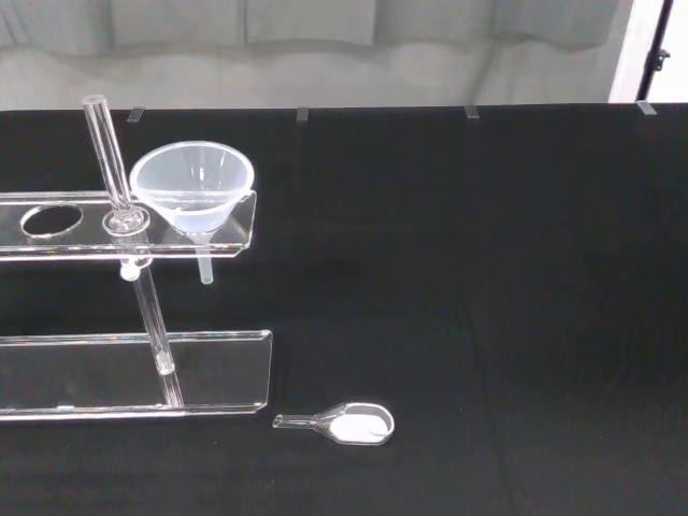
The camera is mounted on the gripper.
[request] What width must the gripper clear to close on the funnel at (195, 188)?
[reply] 7.5cm.
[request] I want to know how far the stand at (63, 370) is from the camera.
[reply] 63.6cm.
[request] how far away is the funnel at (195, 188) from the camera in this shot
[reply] 51.4cm.
